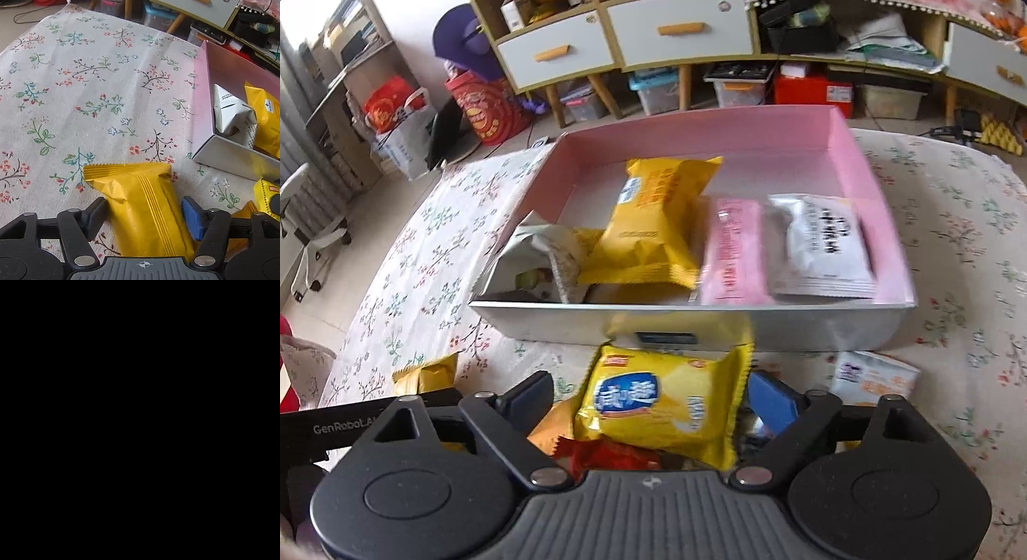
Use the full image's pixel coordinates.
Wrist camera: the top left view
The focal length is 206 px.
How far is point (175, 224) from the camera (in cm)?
12.1
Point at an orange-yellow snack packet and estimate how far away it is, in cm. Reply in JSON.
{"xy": [145, 209], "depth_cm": 12.4}
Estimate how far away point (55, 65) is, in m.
0.218
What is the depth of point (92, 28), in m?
0.276
